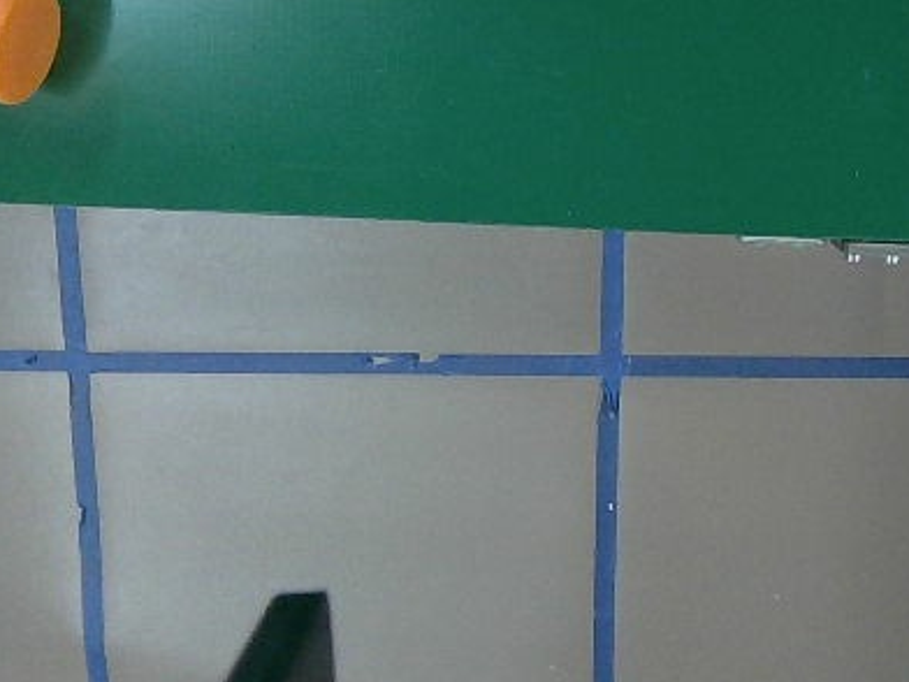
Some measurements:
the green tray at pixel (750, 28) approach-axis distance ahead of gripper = 0.249 m.
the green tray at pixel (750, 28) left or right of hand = Right.
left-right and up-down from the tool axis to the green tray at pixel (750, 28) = 0.052 m right / 0.101 m up.
